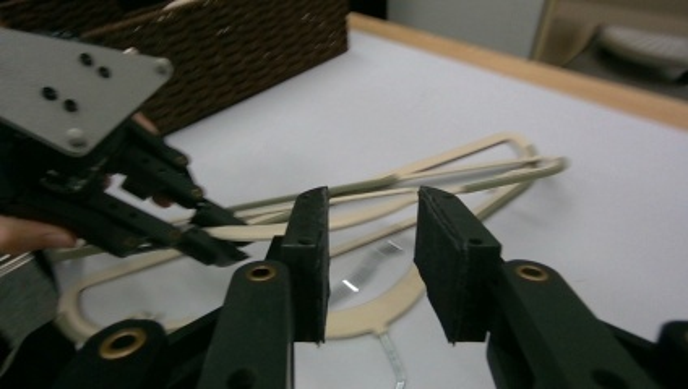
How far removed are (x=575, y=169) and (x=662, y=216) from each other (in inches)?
2.73

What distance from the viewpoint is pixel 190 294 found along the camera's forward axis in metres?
0.256

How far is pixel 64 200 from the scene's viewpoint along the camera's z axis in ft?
0.559

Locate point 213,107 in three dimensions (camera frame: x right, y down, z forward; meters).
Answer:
(-0.158, -0.105, 0.427)

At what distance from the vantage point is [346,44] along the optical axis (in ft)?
1.710

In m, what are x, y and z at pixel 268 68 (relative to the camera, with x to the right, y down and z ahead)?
(-0.096, -0.161, 0.453)

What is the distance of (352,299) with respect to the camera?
24.1cm

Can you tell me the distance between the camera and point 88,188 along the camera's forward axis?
17.6 centimetres

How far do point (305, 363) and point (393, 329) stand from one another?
0.058 meters

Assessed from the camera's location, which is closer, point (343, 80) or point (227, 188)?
point (227, 188)

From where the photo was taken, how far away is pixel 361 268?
0.846ft

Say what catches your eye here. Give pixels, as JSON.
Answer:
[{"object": "hanger", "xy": [485, 182]}]

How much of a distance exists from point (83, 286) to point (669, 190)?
46.5 cm

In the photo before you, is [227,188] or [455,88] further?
[455,88]

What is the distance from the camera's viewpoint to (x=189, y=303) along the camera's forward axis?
251 millimetres

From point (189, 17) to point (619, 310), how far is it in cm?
44.8

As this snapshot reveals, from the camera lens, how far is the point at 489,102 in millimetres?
395

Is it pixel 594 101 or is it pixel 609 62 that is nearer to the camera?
pixel 594 101
